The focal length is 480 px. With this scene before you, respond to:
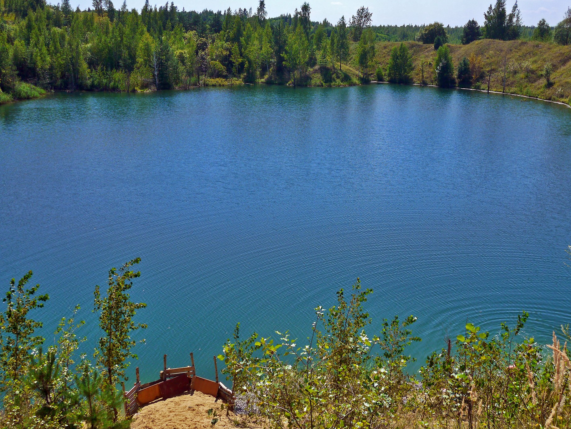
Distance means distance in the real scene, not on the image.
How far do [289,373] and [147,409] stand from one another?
9.31 meters

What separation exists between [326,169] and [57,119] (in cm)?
3708

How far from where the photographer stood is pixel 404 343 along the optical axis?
13604 millimetres

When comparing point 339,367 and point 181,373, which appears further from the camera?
point 181,373

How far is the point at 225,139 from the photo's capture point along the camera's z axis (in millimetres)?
49496

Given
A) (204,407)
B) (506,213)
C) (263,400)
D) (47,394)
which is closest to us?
(263,400)

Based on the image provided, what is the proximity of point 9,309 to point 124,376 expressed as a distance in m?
3.22

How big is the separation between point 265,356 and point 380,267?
52.7ft

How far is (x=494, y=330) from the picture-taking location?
1763 cm

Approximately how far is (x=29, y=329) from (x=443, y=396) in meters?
9.28

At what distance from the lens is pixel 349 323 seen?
944 centimetres

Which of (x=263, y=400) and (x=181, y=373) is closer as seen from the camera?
(x=263, y=400)

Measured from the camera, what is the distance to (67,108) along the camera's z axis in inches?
2636

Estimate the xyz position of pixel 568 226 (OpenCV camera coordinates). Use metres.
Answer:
(16.21, 0.67, 26.71)

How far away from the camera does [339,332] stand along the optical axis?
940 centimetres

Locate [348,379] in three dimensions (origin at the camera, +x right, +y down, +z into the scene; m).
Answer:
(1.01, 2.64, 7.72)

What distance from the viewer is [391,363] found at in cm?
930

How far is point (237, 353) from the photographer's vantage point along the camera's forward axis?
29.6ft

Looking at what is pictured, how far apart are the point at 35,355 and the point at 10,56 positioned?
265 ft

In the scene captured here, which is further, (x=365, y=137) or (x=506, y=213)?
(x=365, y=137)

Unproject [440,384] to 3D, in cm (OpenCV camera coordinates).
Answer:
(268, 292, 819)

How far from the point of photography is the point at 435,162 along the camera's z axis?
41.5m

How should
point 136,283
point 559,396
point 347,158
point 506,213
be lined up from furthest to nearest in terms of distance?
point 347,158 → point 506,213 → point 136,283 → point 559,396
